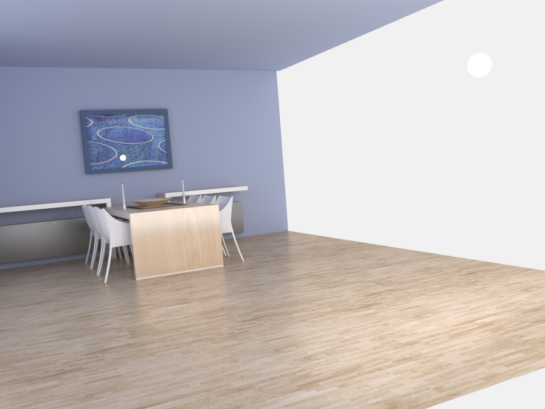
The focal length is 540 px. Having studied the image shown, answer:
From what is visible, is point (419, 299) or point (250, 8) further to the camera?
point (250, 8)

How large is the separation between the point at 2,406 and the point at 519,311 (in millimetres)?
3162

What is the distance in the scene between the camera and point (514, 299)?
391cm

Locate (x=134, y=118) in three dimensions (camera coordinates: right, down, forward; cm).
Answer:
(-203, -126, 800)

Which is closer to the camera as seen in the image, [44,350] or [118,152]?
[44,350]

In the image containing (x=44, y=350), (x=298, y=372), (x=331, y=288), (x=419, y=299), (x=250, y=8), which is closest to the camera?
(x=298, y=372)

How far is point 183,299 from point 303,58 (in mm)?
4724

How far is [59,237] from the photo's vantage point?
758 cm

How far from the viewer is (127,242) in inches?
233

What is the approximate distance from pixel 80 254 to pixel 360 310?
5134 millimetres

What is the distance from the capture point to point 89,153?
774cm

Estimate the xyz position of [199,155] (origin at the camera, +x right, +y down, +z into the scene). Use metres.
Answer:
(-1.14, -0.77, 8.51)

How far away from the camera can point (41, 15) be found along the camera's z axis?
522 centimetres

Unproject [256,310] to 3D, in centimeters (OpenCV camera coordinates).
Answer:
(-12, 82, 417)

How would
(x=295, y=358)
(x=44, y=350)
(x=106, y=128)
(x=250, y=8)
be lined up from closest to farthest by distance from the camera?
(x=295, y=358), (x=44, y=350), (x=250, y=8), (x=106, y=128)

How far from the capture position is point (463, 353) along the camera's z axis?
2.93 meters

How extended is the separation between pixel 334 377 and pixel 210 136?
6.31m

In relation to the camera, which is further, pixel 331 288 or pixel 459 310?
pixel 331 288

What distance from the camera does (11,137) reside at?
7361mm

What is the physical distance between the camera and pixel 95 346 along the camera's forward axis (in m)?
3.59

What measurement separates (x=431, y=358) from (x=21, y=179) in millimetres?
6346

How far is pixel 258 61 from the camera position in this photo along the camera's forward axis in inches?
322

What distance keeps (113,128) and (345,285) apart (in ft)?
15.2
